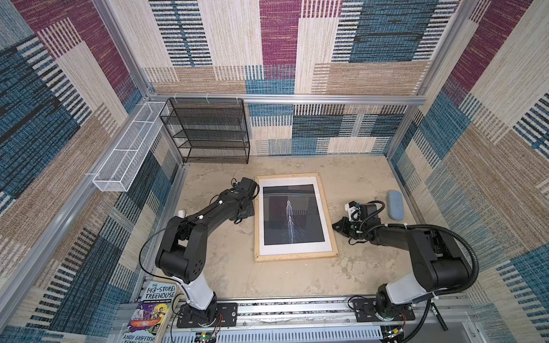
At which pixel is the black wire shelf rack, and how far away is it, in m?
(204, 130), 1.128 m
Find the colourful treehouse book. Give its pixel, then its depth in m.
(157, 301), 0.759 m
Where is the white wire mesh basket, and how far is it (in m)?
(119, 173), 0.715 m
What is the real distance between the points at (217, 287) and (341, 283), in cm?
46.9
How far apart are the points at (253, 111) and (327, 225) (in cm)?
64.1
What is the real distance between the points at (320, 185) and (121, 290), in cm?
91.6
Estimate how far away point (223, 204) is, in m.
0.62
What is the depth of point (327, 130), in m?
1.15
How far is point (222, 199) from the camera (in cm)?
64.0
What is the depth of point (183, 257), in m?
0.47
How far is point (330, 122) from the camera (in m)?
1.12
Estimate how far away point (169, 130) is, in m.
1.12
